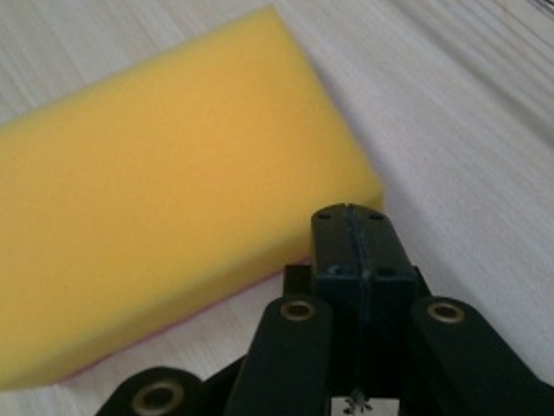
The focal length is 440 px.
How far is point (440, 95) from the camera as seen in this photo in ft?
0.47

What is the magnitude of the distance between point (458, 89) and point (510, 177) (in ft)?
0.11

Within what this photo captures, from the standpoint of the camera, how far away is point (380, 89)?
148 mm

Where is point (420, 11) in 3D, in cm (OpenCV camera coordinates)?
(5.2, -7.2, 15.5)

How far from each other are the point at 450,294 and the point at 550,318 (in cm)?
2.7

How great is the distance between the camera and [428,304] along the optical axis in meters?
0.07

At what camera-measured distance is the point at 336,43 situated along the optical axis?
6.17 inches

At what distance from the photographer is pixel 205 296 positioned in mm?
122

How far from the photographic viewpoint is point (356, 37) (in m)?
0.16

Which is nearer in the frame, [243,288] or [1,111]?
[243,288]

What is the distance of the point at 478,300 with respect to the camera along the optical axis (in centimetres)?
12.1

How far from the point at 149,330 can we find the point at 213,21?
0.379 feet

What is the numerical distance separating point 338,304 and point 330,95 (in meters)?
0.09

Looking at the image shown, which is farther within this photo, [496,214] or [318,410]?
[496,214]

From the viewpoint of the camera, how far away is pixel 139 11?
177 millimetres

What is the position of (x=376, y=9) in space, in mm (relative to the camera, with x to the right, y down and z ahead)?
(37, -73, 159)

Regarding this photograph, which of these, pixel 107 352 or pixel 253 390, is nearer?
pixel 253 390

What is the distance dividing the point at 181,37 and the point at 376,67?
0.248 feet

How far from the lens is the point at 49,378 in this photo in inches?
4.91

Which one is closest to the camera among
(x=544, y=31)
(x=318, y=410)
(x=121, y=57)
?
(x=318, y=410)

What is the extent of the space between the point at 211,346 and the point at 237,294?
0.055ft

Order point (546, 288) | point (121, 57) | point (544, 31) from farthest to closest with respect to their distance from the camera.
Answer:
1. point (121, 57)
2. point (544, 31)
3. point (546, 288)

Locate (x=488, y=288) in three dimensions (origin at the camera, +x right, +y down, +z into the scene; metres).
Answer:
(0.061, 0.023, 0.121)
